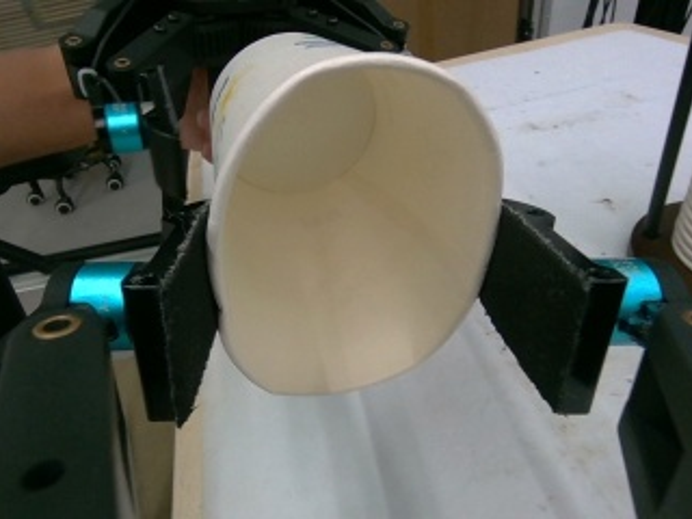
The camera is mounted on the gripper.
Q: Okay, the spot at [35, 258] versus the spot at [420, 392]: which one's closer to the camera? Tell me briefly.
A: Closer: the spot at [420, 392]
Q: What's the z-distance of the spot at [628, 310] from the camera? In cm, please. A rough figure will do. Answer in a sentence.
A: It's about 8 cm away.
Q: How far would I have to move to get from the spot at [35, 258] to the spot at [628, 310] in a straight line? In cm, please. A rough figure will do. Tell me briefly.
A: Around 169 cm, point to point.
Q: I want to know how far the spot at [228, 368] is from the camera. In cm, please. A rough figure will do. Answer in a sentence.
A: I'd estimate 23 cm.
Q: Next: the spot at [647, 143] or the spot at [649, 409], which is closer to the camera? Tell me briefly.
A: The spot at [649, 409], I think.
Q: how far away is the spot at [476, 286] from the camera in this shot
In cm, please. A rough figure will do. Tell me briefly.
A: About 11 cm from the camera.
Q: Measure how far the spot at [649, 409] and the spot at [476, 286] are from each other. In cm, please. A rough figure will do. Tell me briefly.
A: Straight line: 4 cm.
